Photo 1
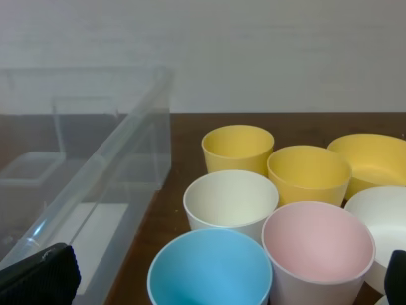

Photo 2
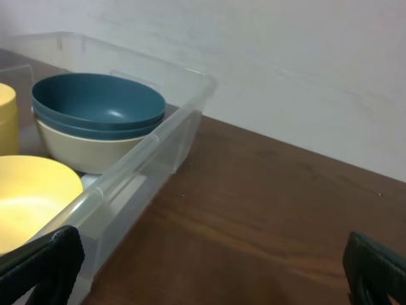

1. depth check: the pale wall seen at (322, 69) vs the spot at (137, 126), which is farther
the pale wall seen at (322, 69)
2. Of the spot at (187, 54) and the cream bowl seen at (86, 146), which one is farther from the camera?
the spot at (187, 54)
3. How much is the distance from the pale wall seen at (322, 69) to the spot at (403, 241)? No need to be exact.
33 cm
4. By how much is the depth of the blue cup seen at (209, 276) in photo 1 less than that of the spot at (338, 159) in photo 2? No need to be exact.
35 cm
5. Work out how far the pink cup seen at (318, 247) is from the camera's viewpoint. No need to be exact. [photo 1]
25 cm
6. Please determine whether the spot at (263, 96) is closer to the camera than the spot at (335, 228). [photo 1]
no
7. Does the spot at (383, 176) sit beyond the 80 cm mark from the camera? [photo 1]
no
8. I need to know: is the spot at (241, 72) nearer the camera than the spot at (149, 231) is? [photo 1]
no
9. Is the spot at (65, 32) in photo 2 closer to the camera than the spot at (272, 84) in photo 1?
yes
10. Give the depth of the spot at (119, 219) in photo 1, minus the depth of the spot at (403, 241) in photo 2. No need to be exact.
-11 cm
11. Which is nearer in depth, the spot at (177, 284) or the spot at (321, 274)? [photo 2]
the spot at (177, 284)
